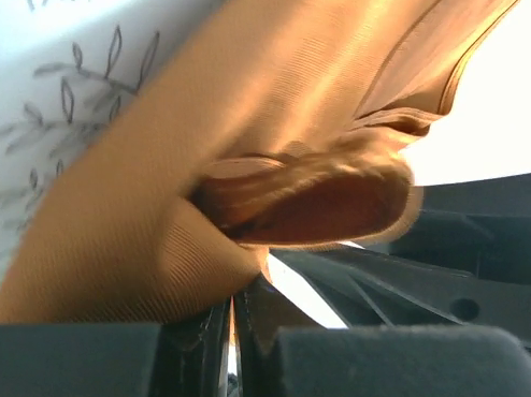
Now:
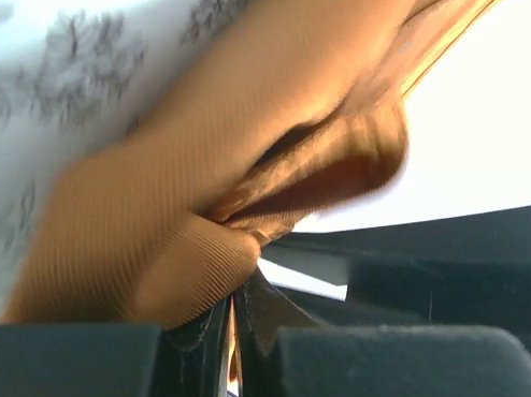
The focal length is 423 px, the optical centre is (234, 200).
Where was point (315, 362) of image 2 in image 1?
on the gripper
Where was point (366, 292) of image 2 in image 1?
[409, 253]
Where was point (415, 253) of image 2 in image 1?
[467, 207]
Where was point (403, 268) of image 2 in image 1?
[454, 222]
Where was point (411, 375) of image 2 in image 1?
on the gripper
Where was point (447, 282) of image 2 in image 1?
[497, 237]
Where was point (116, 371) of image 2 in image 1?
on the gripper
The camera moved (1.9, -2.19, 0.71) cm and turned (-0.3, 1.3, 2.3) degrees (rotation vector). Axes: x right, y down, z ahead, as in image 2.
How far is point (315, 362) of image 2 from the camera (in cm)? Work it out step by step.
In image 1: it moves with the camera, so can't triangulate
Depth ≈ 3.4 cm
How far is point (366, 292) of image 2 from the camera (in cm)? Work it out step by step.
In image 1: (409, 253)
Lens distortion: small
With the camera's turn undone = (409, 253) rotated by (0.3, -1.3, -2.3) degrees = (400, 243)
Disparity in y = 243 - 292 = -49 px
Pixels from centre = 243 - 200 = 43 px
Depth = (focal length * move down - pixels from centre * move ahead) / disparity = (423 * (-2.19) - 43 * 0.71) / (-49) = (-926.37 - 30.53) / (-49) = -956.9 / (-49) = 19.5 cm
